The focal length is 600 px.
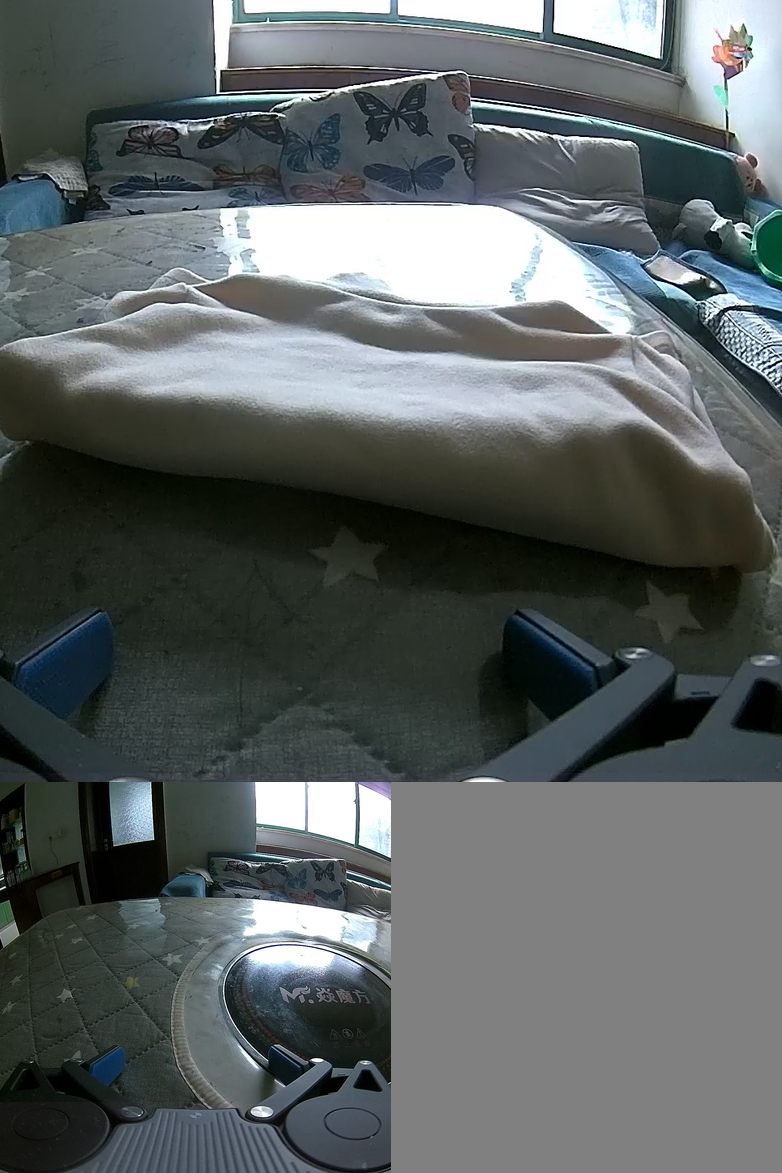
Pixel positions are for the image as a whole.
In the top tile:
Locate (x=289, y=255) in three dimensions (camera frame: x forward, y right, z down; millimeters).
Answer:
(422, -71, -98)

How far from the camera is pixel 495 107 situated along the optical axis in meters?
1.863

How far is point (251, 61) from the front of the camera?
2.253 m

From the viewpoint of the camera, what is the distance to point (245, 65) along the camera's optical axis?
7.395 feet

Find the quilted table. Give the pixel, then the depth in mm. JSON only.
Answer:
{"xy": [226, 624], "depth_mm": 156}

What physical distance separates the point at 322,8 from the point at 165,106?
107.2cm

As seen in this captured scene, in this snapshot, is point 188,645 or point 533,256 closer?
point 188,645

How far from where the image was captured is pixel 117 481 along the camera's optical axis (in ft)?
0.664

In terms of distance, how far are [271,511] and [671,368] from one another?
0.190 meters

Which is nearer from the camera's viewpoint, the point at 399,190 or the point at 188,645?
the point at 188,645

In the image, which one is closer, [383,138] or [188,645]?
[188,645]

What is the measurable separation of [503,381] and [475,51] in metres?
2.634

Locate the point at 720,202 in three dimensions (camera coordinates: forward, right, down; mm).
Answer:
(1976, 1253, -740)

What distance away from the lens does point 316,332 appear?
0.900 feet

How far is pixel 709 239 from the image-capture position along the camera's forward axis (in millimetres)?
1788

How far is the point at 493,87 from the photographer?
2.154 meters

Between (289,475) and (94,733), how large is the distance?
9.7 cm

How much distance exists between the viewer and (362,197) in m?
1.698
